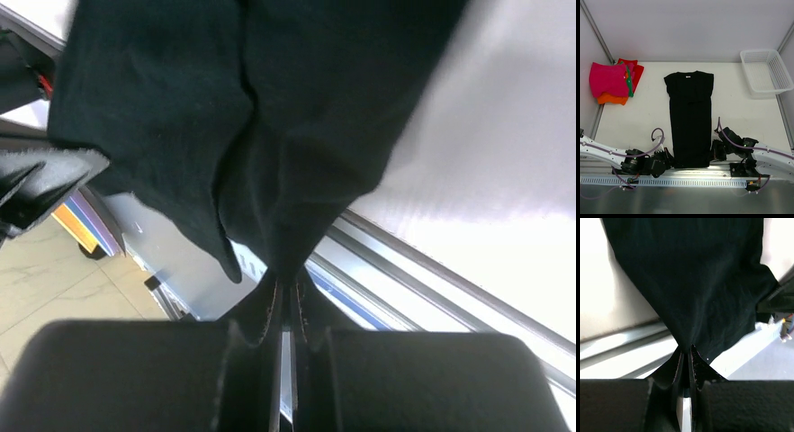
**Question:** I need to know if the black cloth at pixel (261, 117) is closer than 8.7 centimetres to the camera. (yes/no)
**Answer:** no

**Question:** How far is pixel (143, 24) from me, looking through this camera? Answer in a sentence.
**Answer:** In this image, the depth of pixel (143, 24) is roughly 17.1 centimetres.

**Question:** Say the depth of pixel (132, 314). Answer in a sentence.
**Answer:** The estimated depth of pixel (132, 314) from the camera is 249.0 centimetres.

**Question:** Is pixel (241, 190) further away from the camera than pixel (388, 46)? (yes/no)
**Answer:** yes

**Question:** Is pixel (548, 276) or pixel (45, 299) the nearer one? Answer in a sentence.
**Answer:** Between pixel (548, 276) and pixel (45, 299), the lens is nearest to pixel (548, 276).

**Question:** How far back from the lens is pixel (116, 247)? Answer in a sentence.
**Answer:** From the lens, pixel (116, 247) is about 64.5 centimetres away.

